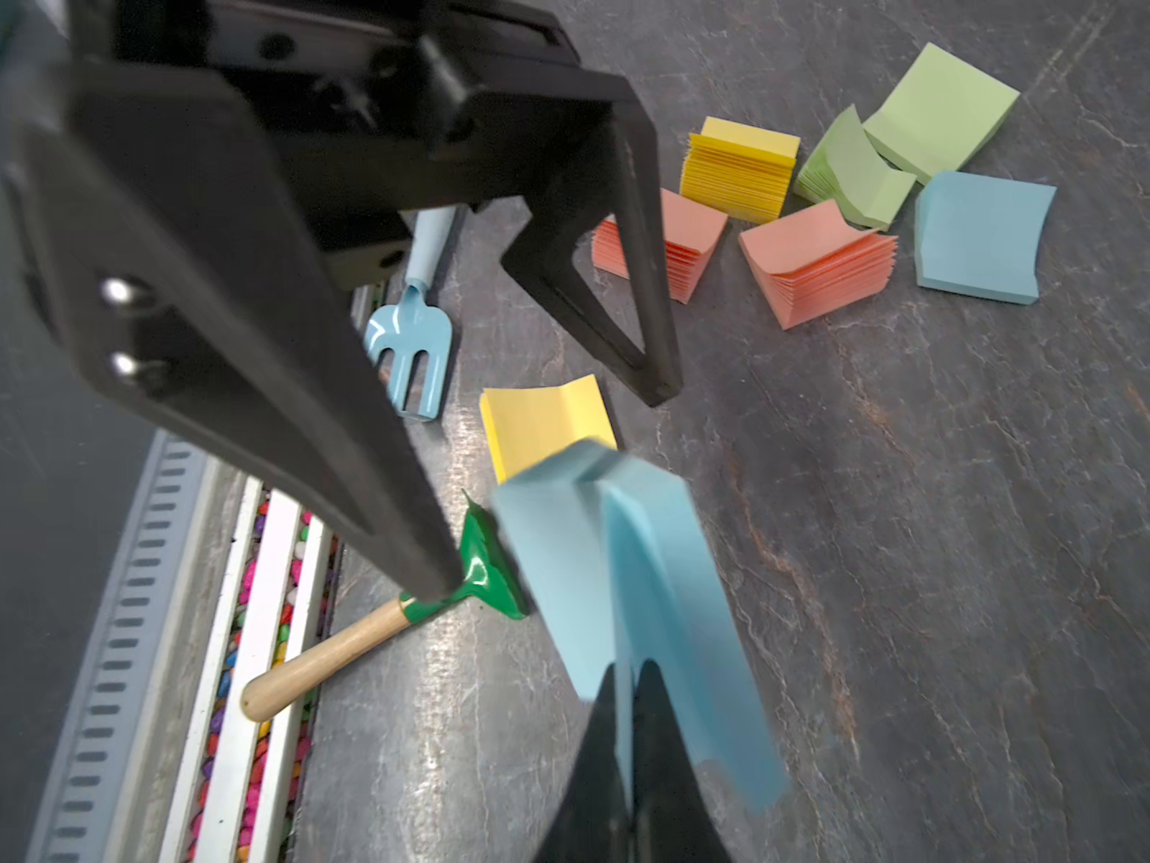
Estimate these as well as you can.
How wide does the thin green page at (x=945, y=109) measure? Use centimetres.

7.8

